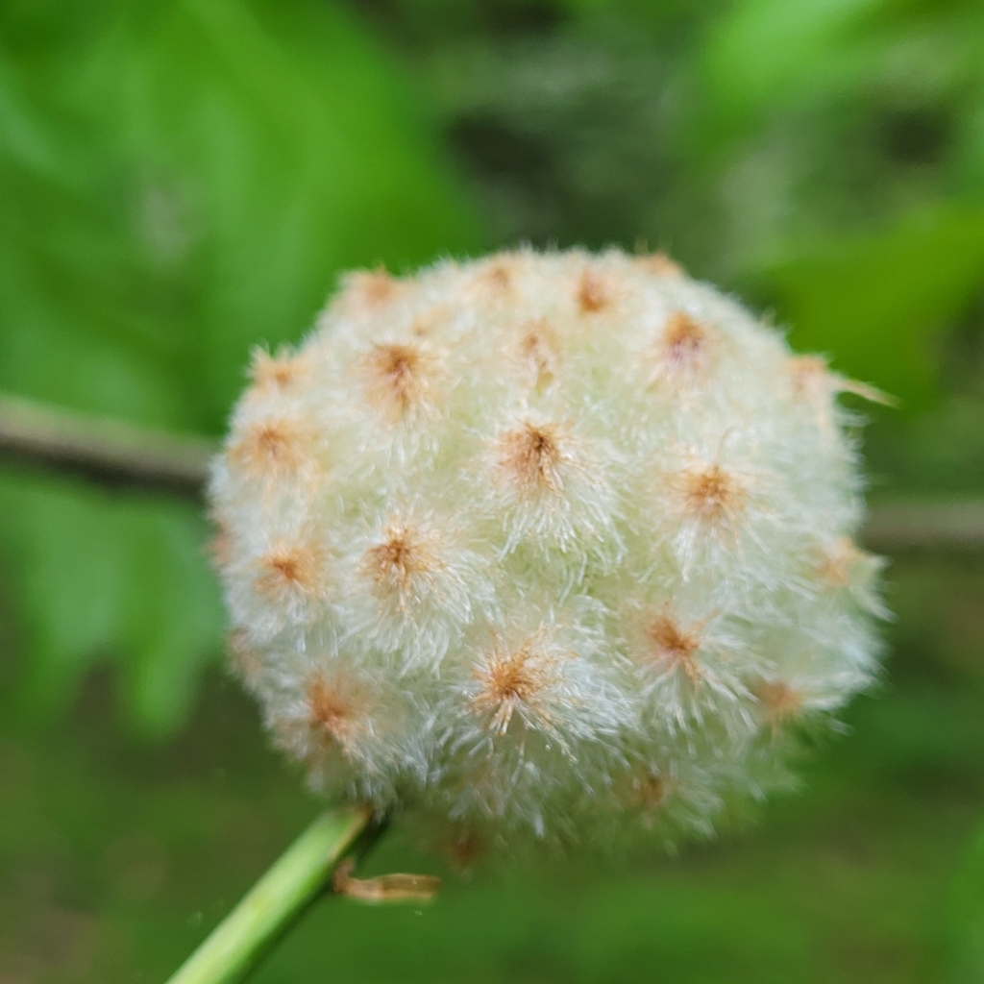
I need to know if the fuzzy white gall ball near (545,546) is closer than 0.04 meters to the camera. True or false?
false
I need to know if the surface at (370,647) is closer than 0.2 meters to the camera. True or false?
true
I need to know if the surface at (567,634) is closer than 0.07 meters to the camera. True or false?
false
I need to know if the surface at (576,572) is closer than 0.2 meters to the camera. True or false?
true
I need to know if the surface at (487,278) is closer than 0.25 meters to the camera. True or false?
true
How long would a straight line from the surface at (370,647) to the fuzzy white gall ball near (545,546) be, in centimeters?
1 centimeter
